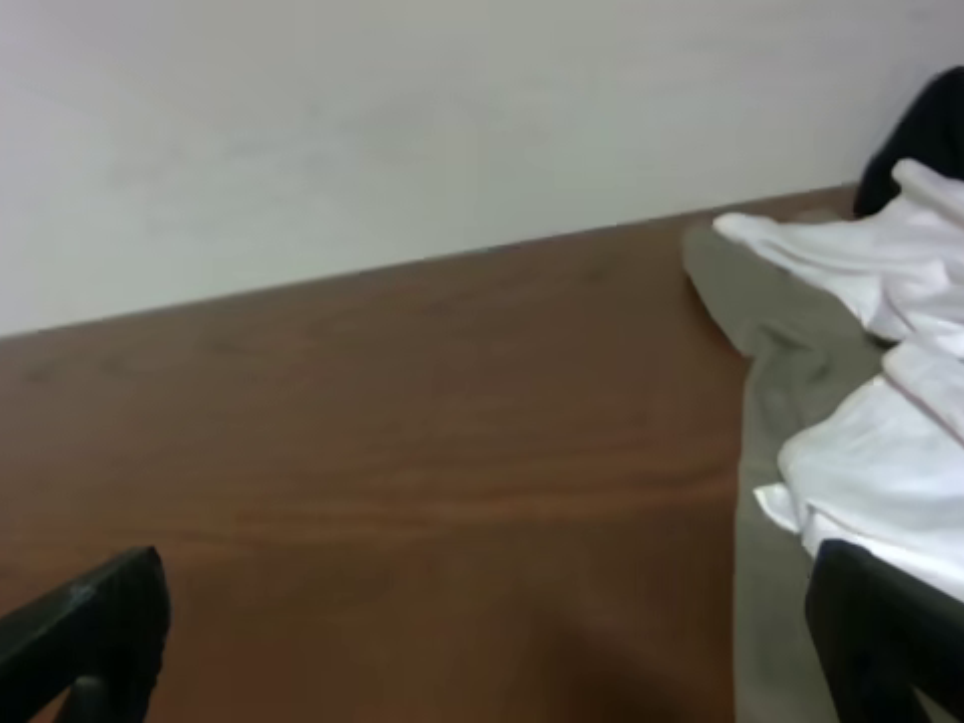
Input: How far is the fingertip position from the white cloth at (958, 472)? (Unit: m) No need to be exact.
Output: 0.24
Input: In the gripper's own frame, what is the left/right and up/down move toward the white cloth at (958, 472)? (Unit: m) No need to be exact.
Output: right 0.18 and down 0.07
